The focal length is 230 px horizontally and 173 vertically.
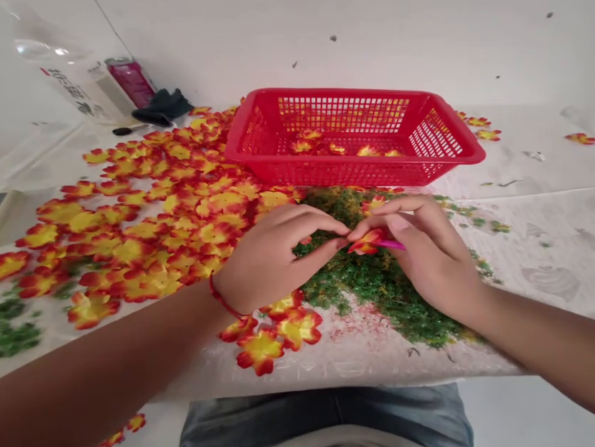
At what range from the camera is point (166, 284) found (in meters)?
0.281

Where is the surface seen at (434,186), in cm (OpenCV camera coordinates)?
(23.8, -8.5, 37.4)

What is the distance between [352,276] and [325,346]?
0.330 ft

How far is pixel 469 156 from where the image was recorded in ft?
0.926

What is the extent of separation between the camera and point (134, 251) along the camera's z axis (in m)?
0.297

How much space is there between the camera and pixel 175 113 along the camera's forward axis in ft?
1.702

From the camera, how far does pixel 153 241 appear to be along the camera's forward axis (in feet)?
1.040

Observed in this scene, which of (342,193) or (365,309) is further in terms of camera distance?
(342,193)

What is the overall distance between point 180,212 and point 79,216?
0.470ft

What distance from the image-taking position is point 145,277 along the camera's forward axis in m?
0.285

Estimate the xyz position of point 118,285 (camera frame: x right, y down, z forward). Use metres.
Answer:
(-0.208, 0.096, 0.281)

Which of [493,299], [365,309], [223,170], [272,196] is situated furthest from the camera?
[223,170]

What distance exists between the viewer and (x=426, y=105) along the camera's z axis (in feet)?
1.280

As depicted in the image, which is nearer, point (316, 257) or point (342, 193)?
point (316, 257)

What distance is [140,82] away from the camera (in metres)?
0.473

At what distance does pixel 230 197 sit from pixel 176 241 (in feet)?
0.344

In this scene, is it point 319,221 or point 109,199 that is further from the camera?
point 109,199

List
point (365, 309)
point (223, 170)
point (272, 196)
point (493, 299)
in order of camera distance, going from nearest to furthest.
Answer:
point (493, 299)
point (365, 309)
point (272, 196)
point (223, 170)

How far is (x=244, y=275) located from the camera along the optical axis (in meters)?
0.202

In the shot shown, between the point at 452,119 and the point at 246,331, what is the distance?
0.472 meters

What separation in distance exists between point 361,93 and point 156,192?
41.8 centimetres

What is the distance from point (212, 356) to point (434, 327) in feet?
0.780

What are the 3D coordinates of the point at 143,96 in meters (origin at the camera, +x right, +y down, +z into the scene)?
(-0.319, -0.353, 0.500)
